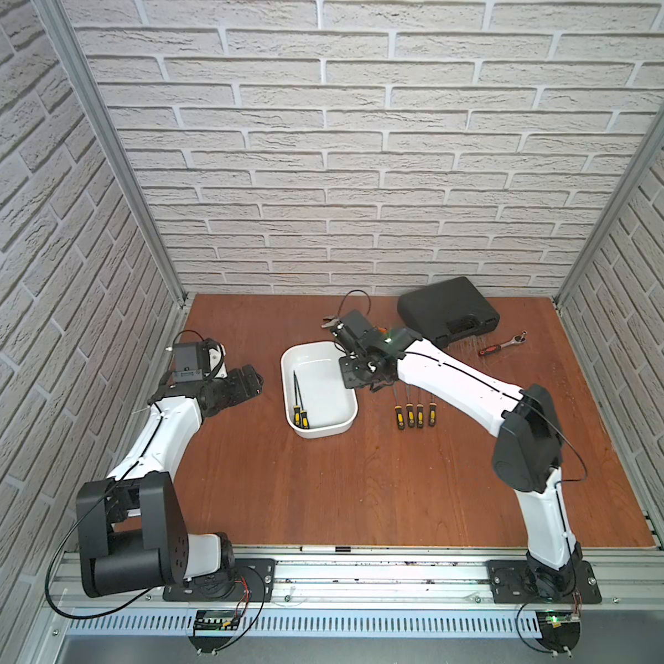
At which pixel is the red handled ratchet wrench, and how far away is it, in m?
(519, 338), 1.115 m
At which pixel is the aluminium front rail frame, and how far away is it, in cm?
(385, 597), 75.0 cm
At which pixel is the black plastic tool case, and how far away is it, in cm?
(461, 310), 114.8 cm
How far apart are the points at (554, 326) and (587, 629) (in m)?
0.74
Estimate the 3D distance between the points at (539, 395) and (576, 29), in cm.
69.7
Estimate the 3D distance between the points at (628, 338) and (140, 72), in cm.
122.6
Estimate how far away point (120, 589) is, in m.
0.42
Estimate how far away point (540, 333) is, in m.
1.15
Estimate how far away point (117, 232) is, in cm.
94.8
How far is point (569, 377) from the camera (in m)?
1.06
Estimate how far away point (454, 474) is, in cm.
89.0
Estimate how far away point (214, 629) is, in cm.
72.7
